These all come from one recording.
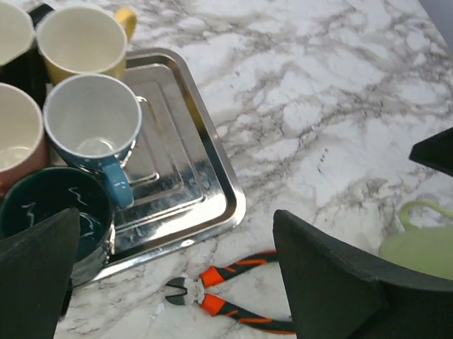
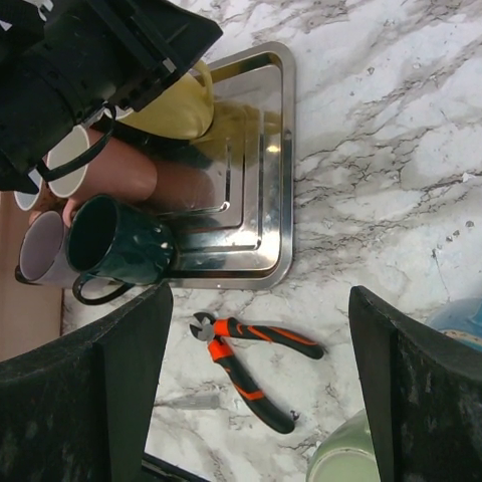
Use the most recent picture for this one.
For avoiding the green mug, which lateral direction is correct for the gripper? Right.
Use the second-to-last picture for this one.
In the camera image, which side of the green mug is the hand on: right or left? Left.
